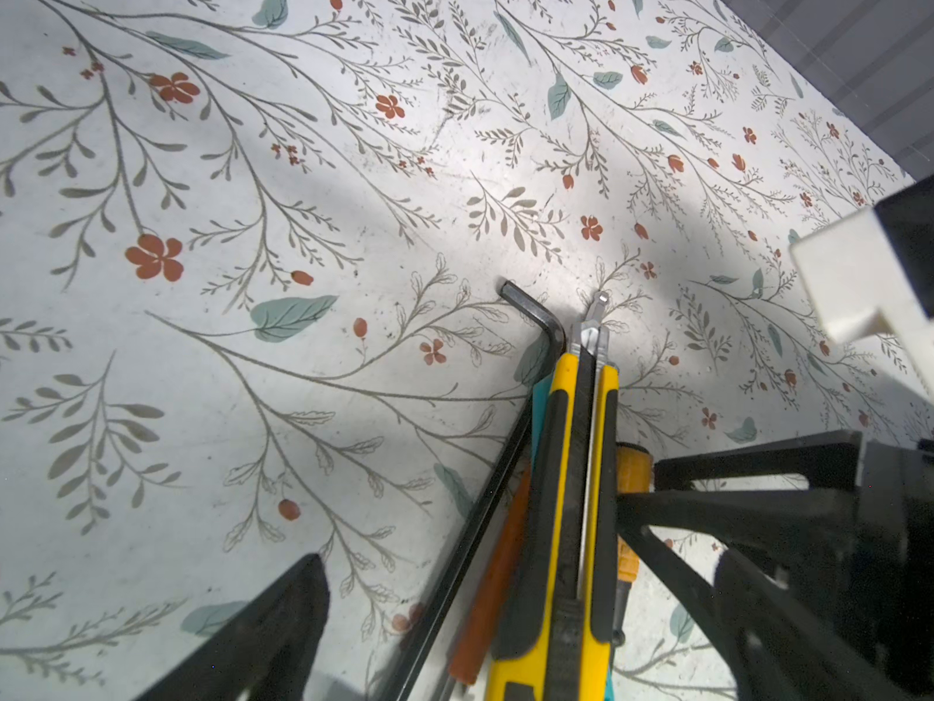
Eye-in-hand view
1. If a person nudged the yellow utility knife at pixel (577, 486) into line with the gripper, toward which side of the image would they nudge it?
left
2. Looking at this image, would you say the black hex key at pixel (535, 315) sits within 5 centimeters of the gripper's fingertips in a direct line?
no
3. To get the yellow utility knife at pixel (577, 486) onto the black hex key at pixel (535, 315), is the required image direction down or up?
up
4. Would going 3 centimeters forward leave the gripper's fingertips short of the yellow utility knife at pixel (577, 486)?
yes
